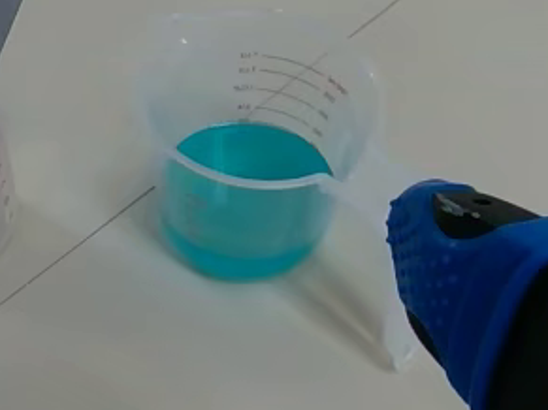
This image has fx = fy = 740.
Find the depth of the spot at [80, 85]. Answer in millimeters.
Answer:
Around 400 millimeters.
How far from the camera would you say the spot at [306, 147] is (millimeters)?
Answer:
Approximately 343 millimeters.
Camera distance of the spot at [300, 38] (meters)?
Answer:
0.314 meters or so.
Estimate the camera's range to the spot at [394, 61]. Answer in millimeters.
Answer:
424 millimeters.
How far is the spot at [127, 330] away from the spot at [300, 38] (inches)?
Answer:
Looks like 5.7 inches.
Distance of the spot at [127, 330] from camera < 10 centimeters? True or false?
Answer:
false
